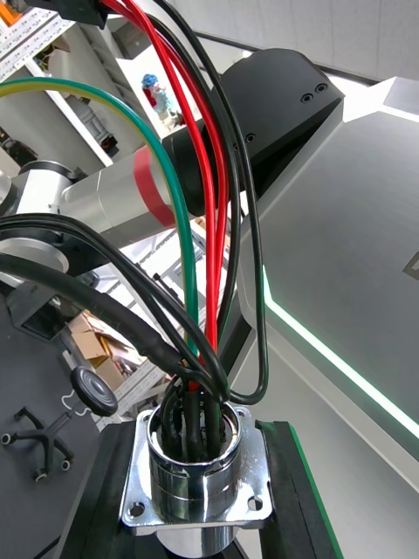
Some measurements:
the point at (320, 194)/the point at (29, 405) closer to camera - the point at (320, 194)
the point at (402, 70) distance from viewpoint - 2.51 m
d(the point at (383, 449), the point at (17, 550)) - 1.90 m
